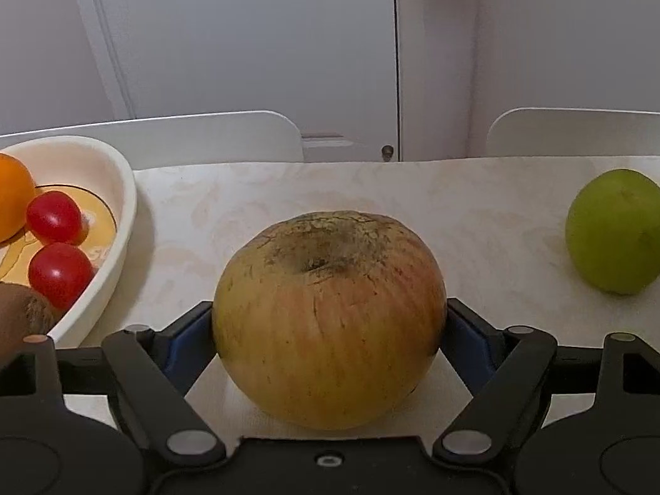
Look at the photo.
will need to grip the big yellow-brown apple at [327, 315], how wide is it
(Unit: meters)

My estimate is 0.066 m.

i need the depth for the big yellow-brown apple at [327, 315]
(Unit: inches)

Somewhere near 4.5 in.

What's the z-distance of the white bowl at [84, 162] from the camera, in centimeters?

The white bowl at [84, 162] sits about 25.8 cm away.

